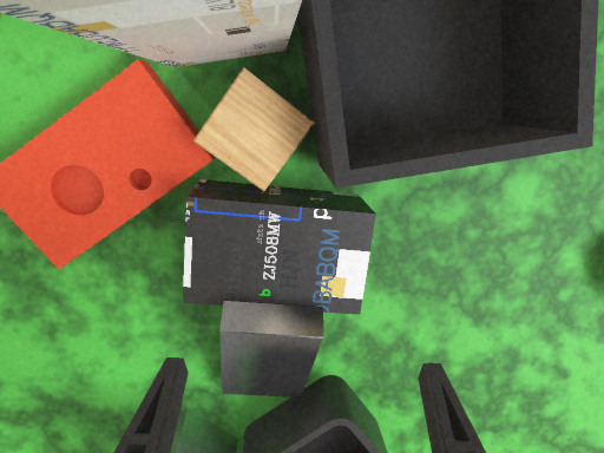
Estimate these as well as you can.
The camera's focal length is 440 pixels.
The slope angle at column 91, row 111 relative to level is 0 deg.
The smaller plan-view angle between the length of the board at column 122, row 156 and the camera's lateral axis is 34 deg.
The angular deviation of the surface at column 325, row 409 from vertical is 0 deg.
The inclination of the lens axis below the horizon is 73 deg.
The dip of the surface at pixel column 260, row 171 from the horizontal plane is 0 deg.
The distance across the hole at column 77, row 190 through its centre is 1 inch.
